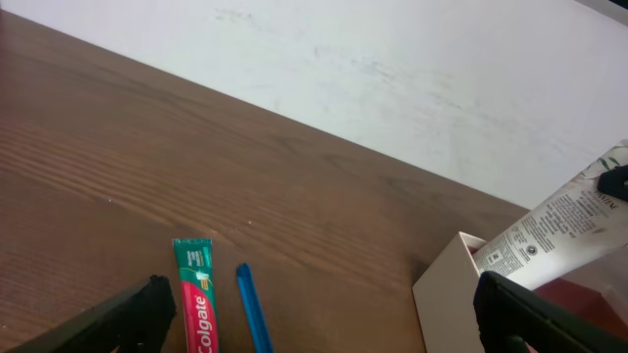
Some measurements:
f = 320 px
Suppose the lens faces north horizontally: is the white Pantene tube at 572,229 more to the east or west of the image centre? -> east
Relative to the Colgate toothpaste tube at 192,249, which way, left or right in the camera view, is the gripper's sideways misalignment? -> right
Measured horizontally, which side edge of the photo is a shorter distance from the Colgate toothpaste tube at 192,249: left or right? -> left
Relative to the white Pantene tube at 572,229, is a leftward gripper move in the camera view a move toward or away from it? -> away from
